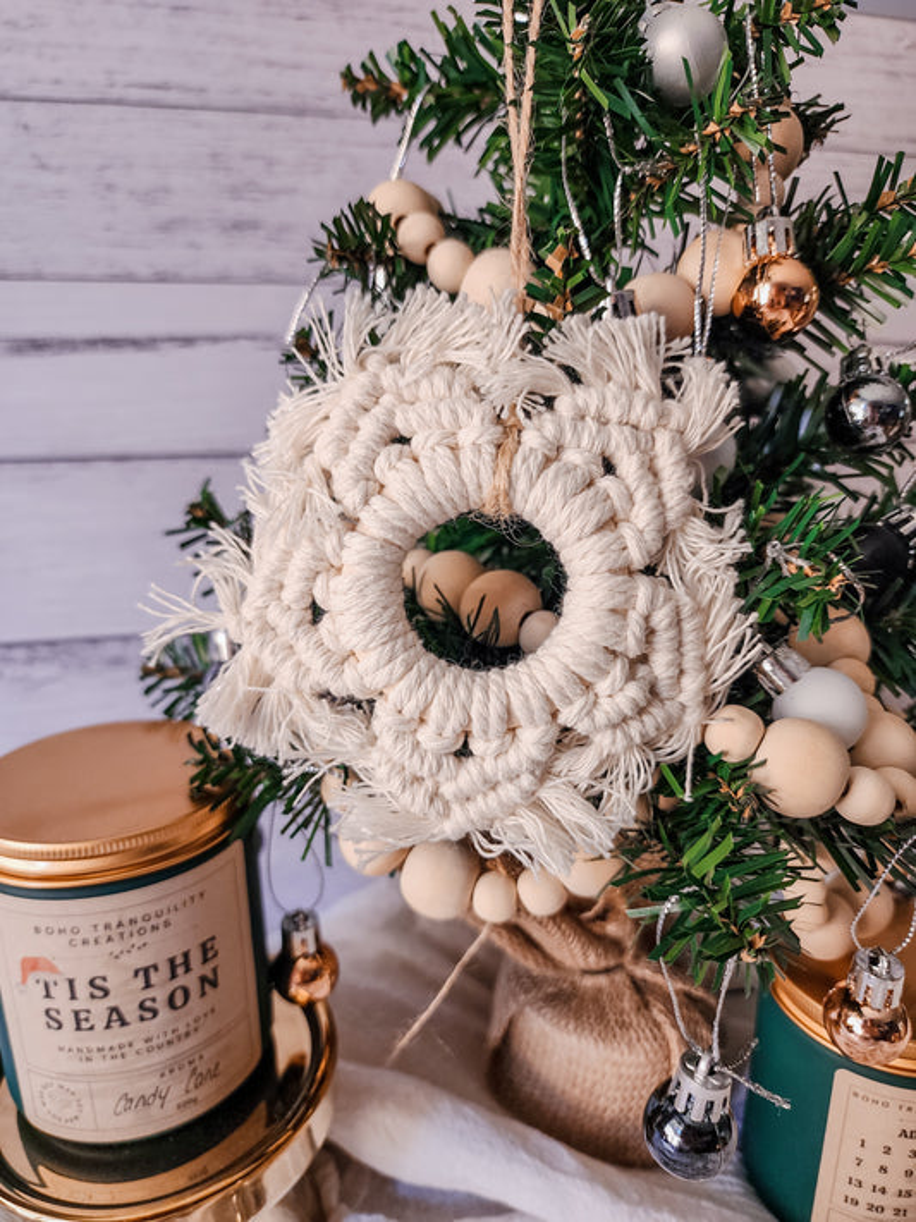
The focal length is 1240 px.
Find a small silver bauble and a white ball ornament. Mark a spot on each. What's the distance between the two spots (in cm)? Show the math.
Small silver bauble: at (691, 1119), depth: about 34.7 cm
White ball ornament: at (825, 703), depth: about 32.1 cm
Difference across the image: about 12.2 cm
Depth difference = 34.7 - 32.1 = 2.6 cm
Distance = sqrt(difference across the image^2 + depth difference^2) = sqrt(12.2^2 + 2.6^2) = 12.5 cm
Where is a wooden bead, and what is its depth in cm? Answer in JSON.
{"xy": [801, 767], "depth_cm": 31.0}
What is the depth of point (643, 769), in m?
0.327
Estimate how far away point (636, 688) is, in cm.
31.7
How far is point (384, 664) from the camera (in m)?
0.320
